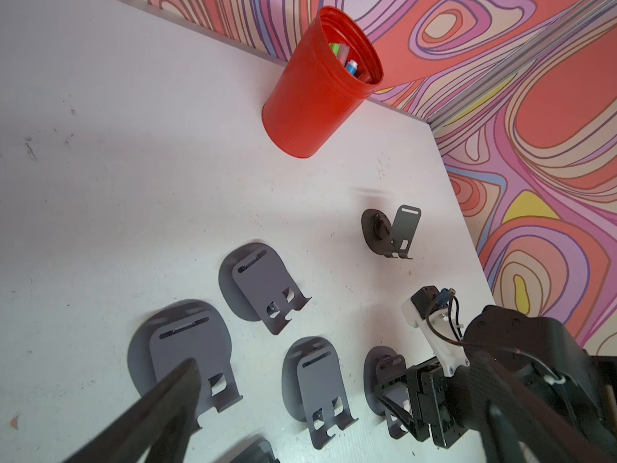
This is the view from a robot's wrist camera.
horizontal and vertical gripper correction for the red cup at pixel column 317, row 93 (inches) ... 0.4 to the left; 3.2 up
camera range to the red cup at pixel column 317, row 93 (inches) ... 12.7
